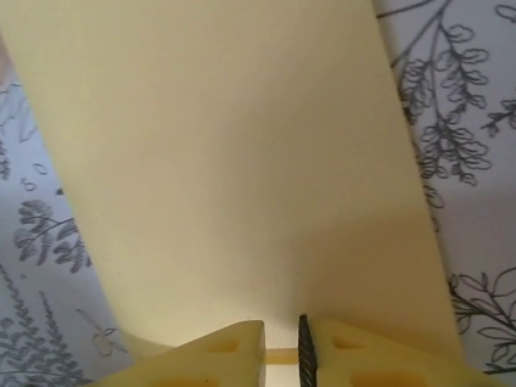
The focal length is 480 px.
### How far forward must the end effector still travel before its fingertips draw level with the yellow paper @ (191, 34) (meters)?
Along the gripper's pointing direction, the yellow paper @ (191, 34) lies ahead of the fingertips by 0.026 m.

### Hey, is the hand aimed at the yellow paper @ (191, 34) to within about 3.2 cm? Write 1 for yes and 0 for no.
0

